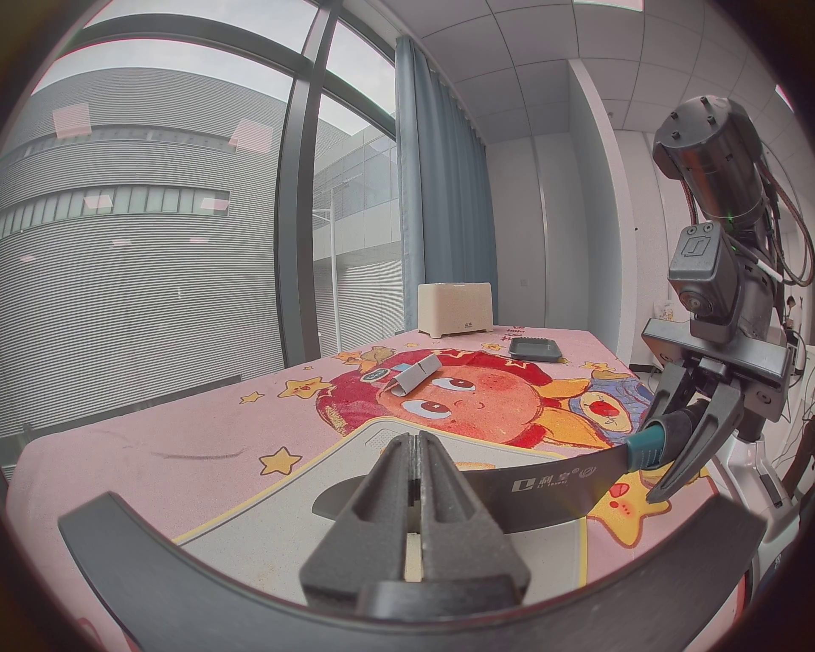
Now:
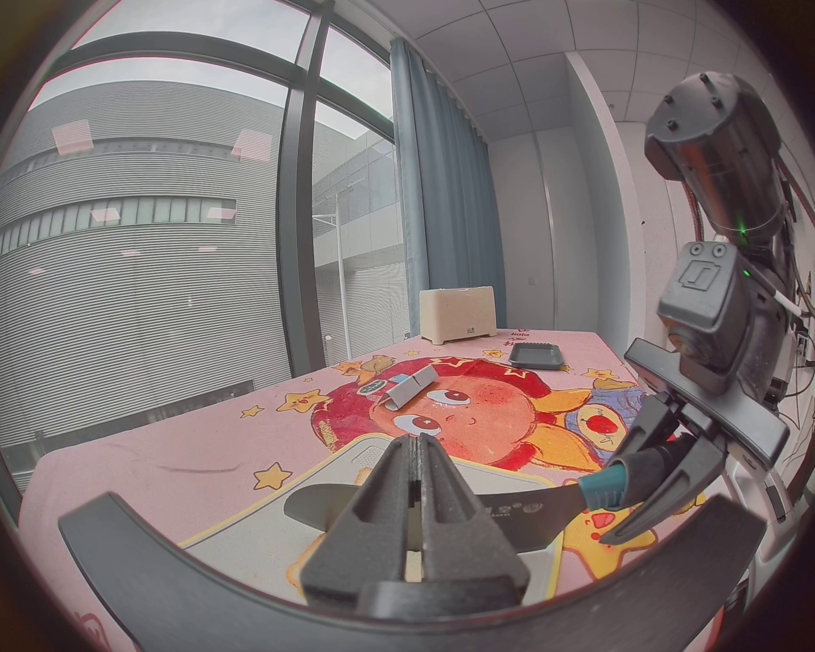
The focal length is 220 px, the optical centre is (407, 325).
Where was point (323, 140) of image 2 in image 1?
[321, 135]
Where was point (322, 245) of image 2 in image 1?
[317, 241]
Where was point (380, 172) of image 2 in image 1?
[380, 168]
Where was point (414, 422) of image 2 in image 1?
[423, 406]
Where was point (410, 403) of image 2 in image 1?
[416, 389]
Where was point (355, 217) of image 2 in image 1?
[353, 211]
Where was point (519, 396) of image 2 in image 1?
[523, 384]
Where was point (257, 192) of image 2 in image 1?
[252, 184]
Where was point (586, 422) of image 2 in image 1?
[589, 406]
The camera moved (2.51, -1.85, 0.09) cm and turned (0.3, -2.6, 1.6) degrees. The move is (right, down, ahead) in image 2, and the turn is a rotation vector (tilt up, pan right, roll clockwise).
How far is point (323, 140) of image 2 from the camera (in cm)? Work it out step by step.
Same point in image 1: (321, 135)
Lens distortion: too large to triangulate
Estimated depth ≈ 84.6 cm
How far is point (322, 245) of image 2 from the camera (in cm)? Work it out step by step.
Same point in image 1: (317, 241)
Lens distortion: small
With the camera's turn undone = (317, 241) rotated by (-0.3, 2.6, -1.6) degrees = (326, 246)
Shift in x = 326 − 322 = 4 px, too small to triangulate
Estimated depth ≈ 91.8 cm
